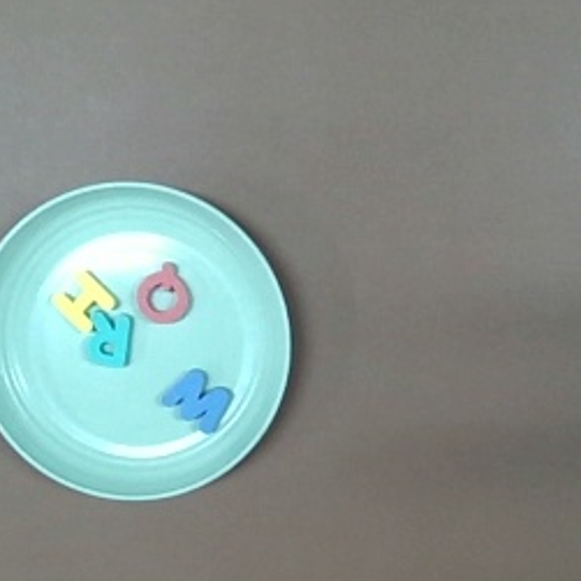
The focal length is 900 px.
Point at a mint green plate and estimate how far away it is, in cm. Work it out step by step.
Pixel: (89, 420)
Endpoints: (130, 184), (130, 498)
Span in the image = 498 − 184 = 314 px
True span ≈ 19.9 cm
Distance = focal length × true span ÷ span in the image = 900 × 19.9 ÷ 314 = 57.0 cm
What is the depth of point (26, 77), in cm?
55.8
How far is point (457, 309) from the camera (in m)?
0.58
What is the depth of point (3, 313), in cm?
56.7
